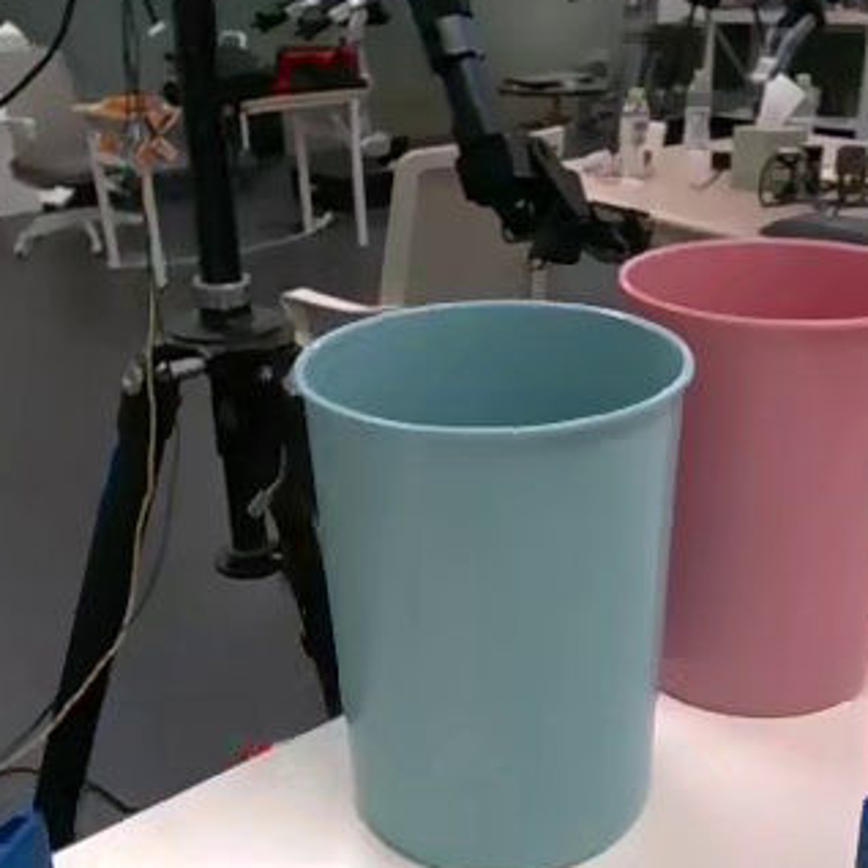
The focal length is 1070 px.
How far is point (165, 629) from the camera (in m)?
2.336
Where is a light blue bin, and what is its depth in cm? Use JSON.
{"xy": [495, 530], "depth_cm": 39.1}
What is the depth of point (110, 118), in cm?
454.4
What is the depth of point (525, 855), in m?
0.477
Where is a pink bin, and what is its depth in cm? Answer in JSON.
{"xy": [803, 413], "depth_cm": 49.1}
